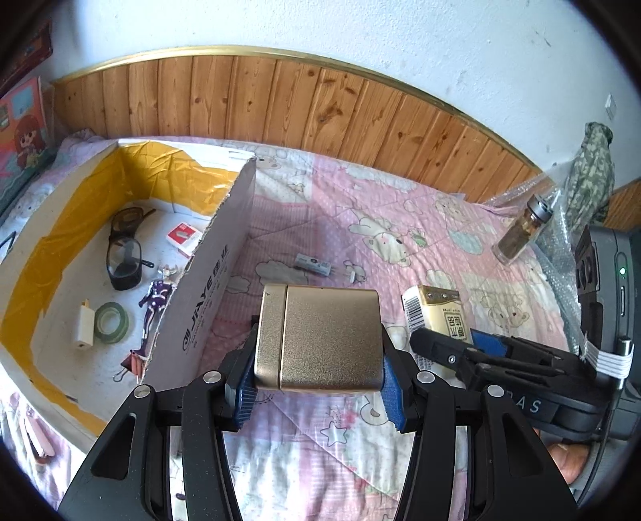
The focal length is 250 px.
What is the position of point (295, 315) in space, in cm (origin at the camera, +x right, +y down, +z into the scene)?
(-0.9, 2.0, 9.9)

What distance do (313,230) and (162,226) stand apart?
22.9 cm

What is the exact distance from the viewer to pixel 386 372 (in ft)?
0.288

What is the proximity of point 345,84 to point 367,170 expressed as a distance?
0.208 meters

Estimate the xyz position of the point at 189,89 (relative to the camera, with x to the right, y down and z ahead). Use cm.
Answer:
(-27.9, -38.6, 38.6)

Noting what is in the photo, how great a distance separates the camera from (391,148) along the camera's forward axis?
1.735ft

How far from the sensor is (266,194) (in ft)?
1.308

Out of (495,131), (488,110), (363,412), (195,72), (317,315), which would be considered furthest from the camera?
(495,131)

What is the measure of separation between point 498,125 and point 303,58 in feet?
1.688

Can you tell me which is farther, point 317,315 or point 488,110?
point 488,110

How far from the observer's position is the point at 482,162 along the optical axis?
534 millimetres

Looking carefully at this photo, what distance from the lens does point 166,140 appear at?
1.432 ft

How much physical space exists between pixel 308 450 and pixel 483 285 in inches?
16.52

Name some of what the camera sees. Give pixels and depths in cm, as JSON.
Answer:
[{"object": "wall panel", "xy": [321, 104], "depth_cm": 44.9}, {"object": "gold case", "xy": [321, 341], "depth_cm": 9.4}, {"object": "box", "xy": [208, 281], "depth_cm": 19.2}, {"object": "jar", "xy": [521, 233], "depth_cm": 42.8}]

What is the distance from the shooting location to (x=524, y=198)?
566mm

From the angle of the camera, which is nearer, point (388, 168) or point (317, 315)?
point (317, 315)

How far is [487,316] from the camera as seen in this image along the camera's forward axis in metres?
0.353

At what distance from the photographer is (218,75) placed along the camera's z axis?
376 millimetres
